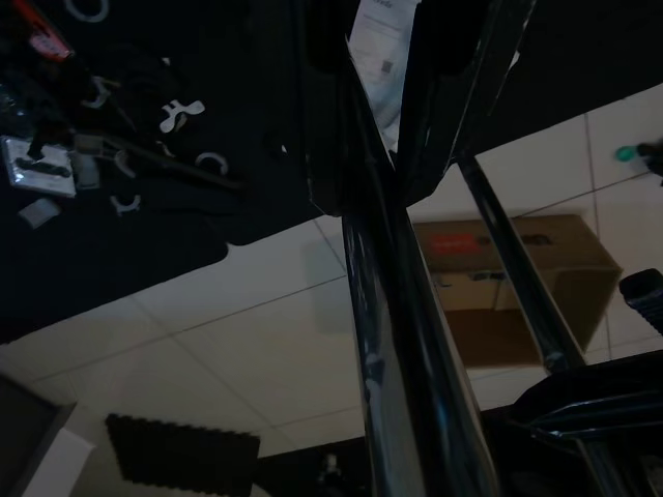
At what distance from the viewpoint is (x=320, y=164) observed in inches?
3.17

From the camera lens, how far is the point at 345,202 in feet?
0.295

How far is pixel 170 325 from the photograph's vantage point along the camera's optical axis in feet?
3.292

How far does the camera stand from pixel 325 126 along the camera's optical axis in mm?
72

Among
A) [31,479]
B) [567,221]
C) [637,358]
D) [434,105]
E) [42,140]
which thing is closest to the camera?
[434,105]

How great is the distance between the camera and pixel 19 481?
1.092m

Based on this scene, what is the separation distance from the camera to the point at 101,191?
749mm

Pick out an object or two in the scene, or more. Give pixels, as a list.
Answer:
- dark pole (399,341)

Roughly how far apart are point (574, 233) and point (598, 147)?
6.25 inches

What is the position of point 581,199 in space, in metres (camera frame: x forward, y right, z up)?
(0.799, 0.489, 0.106)

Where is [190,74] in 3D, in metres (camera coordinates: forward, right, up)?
(0.619, -0.215, 0.271)

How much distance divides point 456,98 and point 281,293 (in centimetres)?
88.8

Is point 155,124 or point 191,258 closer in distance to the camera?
point 155,124

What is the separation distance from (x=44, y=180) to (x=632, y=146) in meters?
1.050

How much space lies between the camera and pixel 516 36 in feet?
0.211

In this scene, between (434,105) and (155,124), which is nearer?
(434,105)

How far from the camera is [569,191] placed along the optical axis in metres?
0.786

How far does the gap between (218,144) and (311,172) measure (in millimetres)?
660
